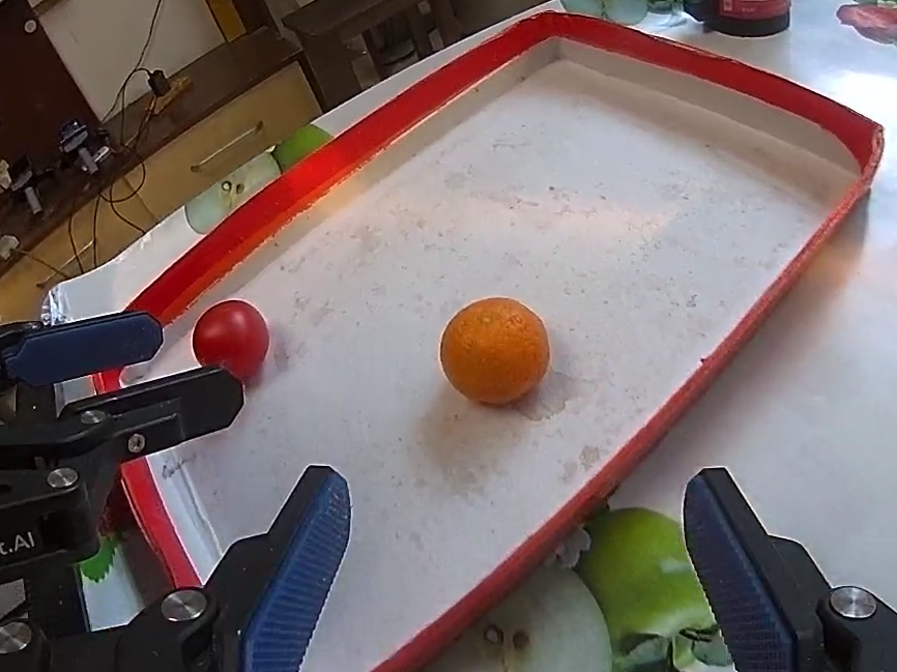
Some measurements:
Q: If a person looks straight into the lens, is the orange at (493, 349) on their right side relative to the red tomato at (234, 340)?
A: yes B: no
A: B
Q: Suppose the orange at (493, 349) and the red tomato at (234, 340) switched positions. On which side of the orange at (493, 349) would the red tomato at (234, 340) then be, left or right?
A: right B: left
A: A
